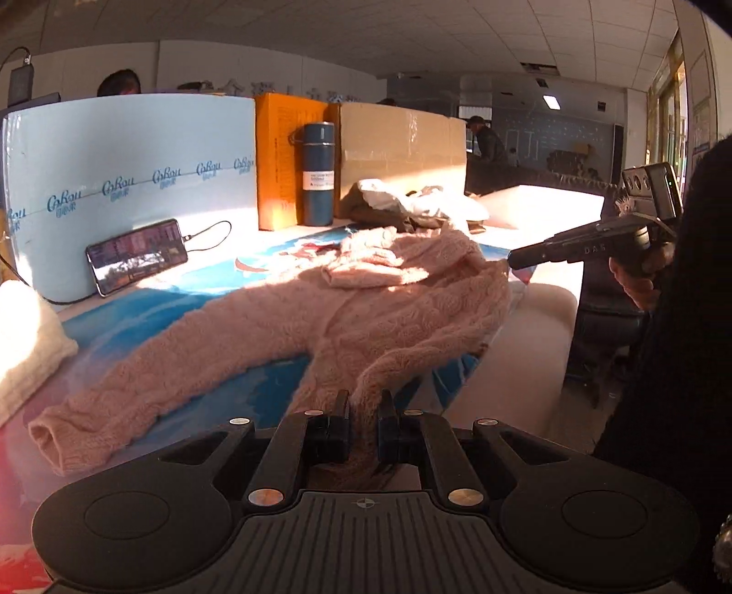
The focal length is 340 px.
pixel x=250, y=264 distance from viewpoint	46.1cm
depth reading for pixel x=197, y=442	8.1cm
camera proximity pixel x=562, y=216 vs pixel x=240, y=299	pixel x=240, y=299
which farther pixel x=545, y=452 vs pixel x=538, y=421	pixel x=538, y=421
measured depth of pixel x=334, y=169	73.0cm
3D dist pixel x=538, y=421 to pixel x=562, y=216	69.4cm
